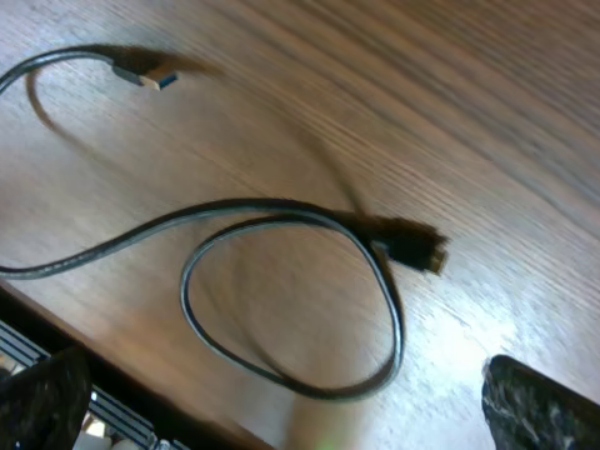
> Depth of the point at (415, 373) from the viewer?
Roughly 235 mm
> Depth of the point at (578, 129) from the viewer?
Roughly 149 mm
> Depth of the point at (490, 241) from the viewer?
Roughly 182 mm
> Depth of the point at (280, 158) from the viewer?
Roughly 198 mm
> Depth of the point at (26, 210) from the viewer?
Roughly 292 mm
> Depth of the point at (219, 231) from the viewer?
Roughly 235 mm
